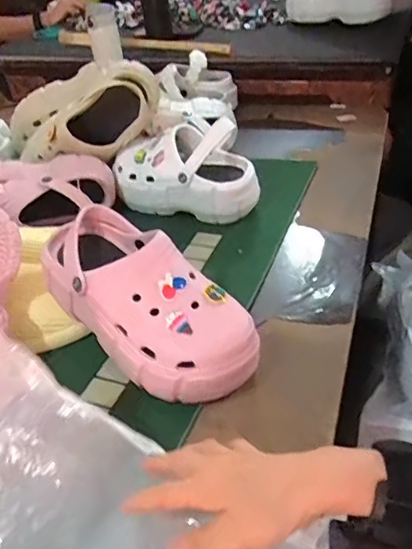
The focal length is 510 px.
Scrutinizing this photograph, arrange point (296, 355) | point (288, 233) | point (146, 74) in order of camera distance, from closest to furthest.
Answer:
point (296, 355)
point (288, 233)
point (146, 74)

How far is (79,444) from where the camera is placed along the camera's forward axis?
1.398 ft

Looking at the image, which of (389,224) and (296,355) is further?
(389,224)

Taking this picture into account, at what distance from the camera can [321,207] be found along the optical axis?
2.770ft

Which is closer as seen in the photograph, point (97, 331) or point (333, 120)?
point (97, 331)

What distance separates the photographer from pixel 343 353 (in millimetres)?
545

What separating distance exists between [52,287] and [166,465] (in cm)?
24.2

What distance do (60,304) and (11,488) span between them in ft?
0.695

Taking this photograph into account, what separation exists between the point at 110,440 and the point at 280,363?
0.636 ft

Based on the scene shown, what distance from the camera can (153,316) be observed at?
1.605 feet

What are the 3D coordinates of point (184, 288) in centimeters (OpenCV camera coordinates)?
(-2.1, 1.3, 50.0)

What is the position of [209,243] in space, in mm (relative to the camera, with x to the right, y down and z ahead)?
(5, -45, 721)

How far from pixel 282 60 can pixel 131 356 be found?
810 mm

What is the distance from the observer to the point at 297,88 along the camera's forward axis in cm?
108.3

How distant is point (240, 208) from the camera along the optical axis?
745mm

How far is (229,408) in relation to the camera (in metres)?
0.513

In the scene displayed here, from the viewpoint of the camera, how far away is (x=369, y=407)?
734mm

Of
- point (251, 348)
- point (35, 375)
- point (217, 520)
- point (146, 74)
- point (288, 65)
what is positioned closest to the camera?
point (217, 520)

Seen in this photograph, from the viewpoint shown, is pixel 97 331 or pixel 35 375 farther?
pixel 97 331

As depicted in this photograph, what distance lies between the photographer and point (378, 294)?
3.132 ft

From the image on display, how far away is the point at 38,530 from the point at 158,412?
0.148 metres

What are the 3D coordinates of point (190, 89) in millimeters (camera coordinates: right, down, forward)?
(-32, -387, 1045)

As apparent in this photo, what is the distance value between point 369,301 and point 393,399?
0.256 m
